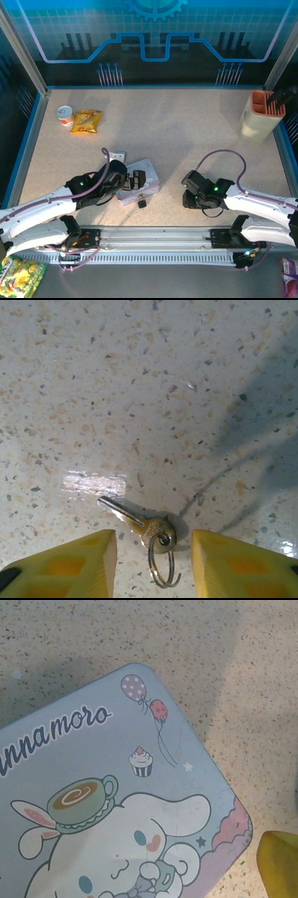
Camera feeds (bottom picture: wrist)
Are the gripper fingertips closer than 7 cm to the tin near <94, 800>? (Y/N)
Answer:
Y.
